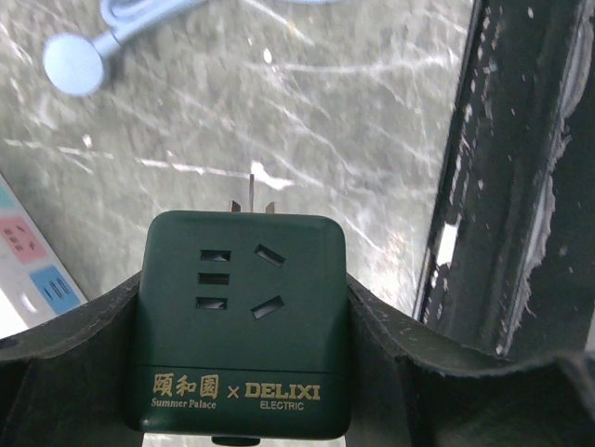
**Where along the depth axis is the surface at (510, 320), counting from the camera? Round it. Spell it out.**
thirty centimetres

**Where along the depth axis is the surface at (142, 303), counting from the camera? Round it. Spell it out.**
ten centimetres

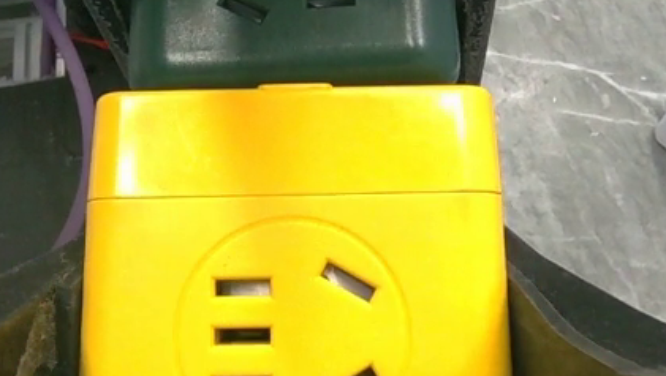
**Where along the depth axis is the surface at (223, 70), counting from the camera? Round it. Spell it out.**
eleven centimetres

**Where along the depth axis is the surface at (170, 184), counting from the camera? Round it. Spell it out.**
ten centimetres

